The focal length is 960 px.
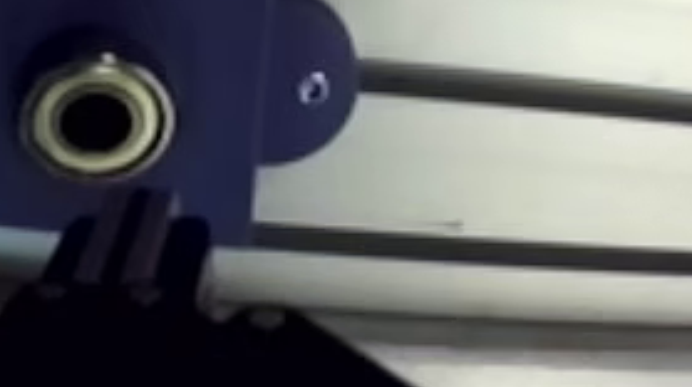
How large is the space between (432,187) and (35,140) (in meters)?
0.10

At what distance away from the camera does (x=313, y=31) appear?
8.58 inches

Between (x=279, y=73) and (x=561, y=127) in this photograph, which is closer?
(x=279, y=73)

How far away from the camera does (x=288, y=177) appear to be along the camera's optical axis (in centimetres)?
24.8

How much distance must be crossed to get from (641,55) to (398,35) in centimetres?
6.3

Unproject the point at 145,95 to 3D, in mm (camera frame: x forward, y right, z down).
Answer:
(199, -43, -21)

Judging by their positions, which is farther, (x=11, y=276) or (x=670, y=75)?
(x=11, y=276)

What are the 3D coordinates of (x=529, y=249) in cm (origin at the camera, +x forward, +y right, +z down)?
(27.0, 5.3, 1.6)

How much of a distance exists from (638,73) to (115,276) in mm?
151

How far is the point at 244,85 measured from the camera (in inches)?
8.11

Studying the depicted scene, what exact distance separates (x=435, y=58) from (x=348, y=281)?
71 mm

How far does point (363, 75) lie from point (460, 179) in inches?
1.52

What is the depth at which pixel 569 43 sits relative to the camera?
231 millimetres

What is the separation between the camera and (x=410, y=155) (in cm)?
24.6

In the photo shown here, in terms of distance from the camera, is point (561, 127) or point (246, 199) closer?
point (246, 199)

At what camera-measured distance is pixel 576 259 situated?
271 millimetres

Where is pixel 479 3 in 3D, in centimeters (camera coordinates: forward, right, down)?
(22.5, 3.2, -4.5)

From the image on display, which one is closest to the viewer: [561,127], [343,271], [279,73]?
[279,73]

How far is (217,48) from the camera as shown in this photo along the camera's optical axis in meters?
0.20

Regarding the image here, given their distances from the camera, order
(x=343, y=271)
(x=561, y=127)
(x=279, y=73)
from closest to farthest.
(x=279, y=73) < (x=561, y=127) < (x=343, y=271)

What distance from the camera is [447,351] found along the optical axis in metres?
0.27

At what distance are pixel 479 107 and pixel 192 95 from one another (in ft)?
0.25

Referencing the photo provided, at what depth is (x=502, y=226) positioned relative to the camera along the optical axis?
10.21 inches
